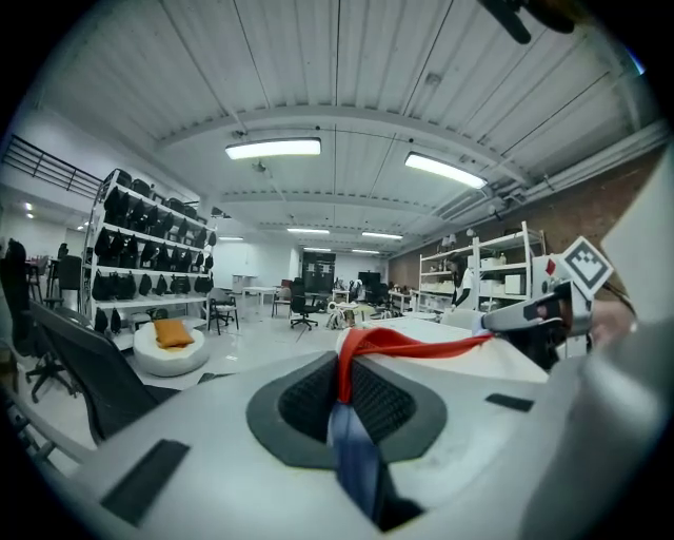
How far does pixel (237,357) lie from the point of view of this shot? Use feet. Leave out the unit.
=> 5.8
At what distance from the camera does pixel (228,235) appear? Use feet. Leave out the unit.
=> 13.9
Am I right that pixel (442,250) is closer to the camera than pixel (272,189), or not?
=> no
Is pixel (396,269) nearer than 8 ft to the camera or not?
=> no
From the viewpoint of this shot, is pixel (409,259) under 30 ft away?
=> yes
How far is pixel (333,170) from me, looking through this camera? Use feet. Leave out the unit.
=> 7.9
